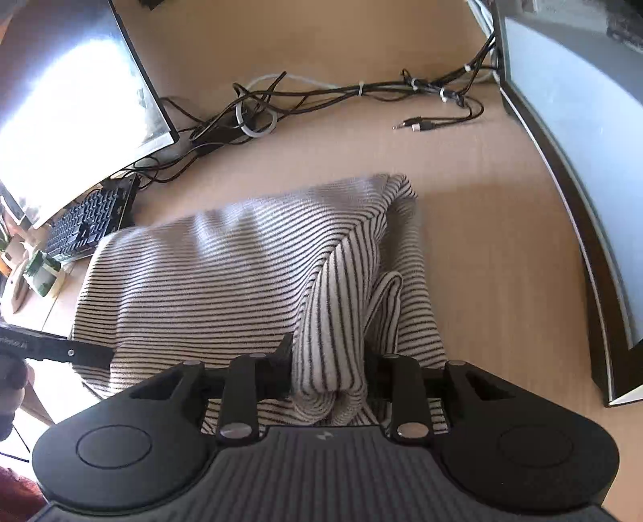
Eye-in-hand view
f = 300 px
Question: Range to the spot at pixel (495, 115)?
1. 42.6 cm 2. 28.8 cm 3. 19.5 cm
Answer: 2

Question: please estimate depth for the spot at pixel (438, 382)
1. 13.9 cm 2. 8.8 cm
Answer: 2

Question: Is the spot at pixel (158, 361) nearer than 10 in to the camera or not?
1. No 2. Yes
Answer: 2

